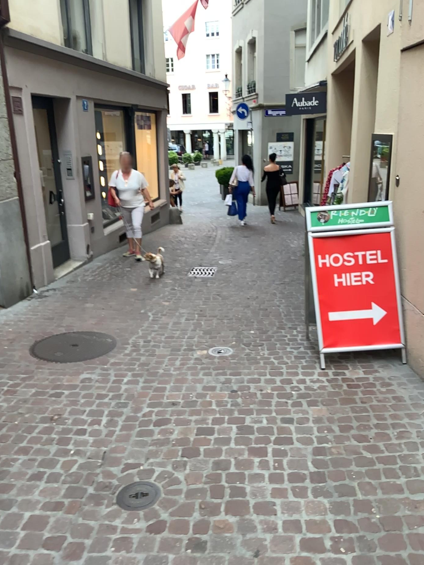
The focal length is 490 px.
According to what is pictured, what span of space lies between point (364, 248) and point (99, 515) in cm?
256

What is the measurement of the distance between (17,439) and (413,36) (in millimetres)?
3533

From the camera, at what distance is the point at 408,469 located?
7.69 ft

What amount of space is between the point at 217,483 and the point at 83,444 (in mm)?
842

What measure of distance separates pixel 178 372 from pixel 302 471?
1.46m

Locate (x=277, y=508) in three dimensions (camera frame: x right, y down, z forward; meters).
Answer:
(0.29, 1.00, 2.19)

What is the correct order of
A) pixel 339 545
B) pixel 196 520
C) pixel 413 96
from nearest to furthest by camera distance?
1. pixel 339 545
2. pixel 196 520
3. pixel 413 96

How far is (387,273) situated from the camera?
12.1ft

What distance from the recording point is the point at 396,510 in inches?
82.9

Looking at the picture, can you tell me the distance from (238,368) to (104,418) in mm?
1110

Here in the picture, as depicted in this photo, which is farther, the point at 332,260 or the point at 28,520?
the point at 332,260

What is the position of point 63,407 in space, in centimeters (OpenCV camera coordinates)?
(-96, 81, 319)

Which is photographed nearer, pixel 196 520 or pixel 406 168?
pixel 196 520

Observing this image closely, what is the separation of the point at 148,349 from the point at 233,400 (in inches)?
46.8

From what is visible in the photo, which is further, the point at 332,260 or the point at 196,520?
the point at 332,260

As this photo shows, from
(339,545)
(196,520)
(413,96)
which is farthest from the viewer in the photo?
(413,96)

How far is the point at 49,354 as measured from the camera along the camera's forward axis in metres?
4.05

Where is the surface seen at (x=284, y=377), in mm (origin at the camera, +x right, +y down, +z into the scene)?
(515, 677, 3515)

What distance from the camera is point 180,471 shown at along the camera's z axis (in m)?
2.49

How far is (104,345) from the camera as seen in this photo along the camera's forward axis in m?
4.26

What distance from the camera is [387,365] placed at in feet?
11.8

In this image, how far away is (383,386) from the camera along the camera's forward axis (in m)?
3.26

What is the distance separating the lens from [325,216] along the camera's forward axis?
3.73m
